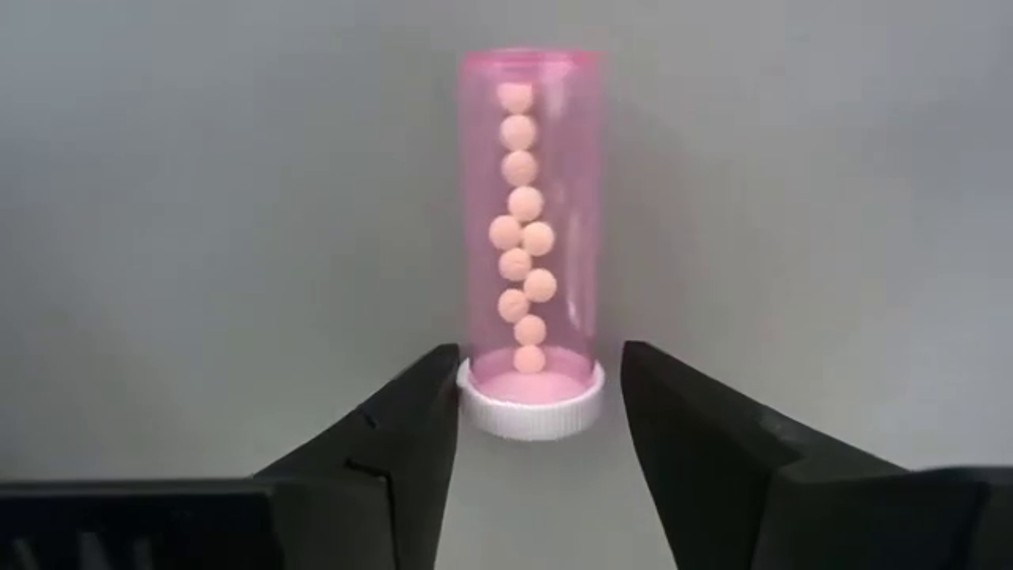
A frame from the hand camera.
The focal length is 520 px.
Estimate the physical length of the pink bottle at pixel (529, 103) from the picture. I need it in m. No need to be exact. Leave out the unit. 0.07
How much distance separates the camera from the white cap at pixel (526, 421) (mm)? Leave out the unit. 92
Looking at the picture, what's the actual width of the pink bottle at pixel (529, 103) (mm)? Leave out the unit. 26
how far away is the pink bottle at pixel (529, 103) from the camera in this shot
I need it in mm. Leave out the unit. 91
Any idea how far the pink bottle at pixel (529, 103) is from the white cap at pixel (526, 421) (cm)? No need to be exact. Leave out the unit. 6
